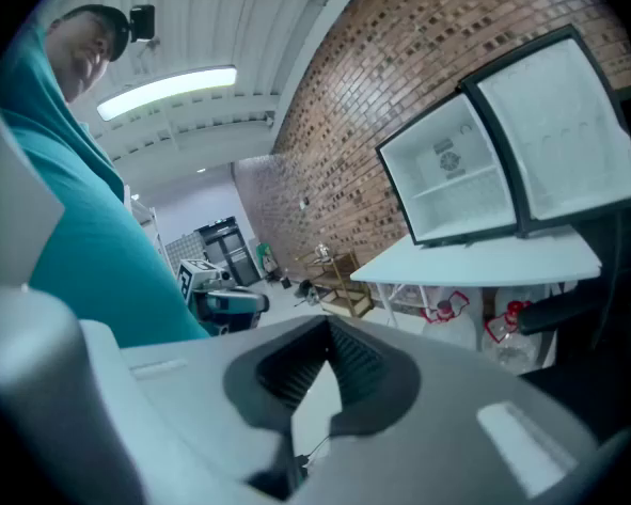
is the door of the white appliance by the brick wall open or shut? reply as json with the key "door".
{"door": "open"}
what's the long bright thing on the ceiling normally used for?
lighting up the room
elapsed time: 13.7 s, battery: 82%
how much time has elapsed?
13.7 seconds have elapsed.
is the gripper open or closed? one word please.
open
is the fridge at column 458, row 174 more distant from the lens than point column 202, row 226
No.
